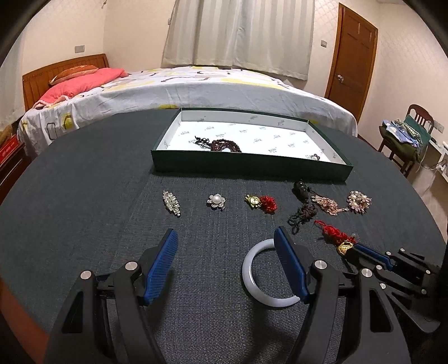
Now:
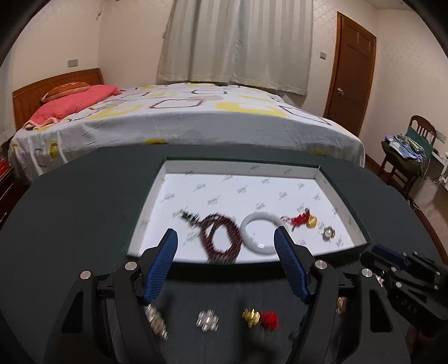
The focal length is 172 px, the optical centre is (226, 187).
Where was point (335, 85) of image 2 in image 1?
[335, 72]
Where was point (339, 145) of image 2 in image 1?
[332, 116]
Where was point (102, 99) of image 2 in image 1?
[110, 80]
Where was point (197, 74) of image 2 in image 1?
[201, 59]
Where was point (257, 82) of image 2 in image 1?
[259, 66]
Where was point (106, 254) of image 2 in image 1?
[130, 166]
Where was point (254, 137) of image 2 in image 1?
[254, 104]
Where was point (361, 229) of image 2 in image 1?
[344, 159]
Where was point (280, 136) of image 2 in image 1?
[277, 104]
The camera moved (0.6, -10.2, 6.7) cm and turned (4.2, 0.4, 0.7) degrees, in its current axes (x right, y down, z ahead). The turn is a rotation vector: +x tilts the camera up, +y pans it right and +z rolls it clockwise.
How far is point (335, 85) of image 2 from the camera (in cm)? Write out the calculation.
In image 1: (335, 72)
Lens distortion: too large to triangulate
Depth by eye ~ 154.9 cm
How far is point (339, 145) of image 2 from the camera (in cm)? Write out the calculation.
In image 1: (332, 116)
Lens distortion: too large to triangulate
Depth by eye ~ 54.7 cm
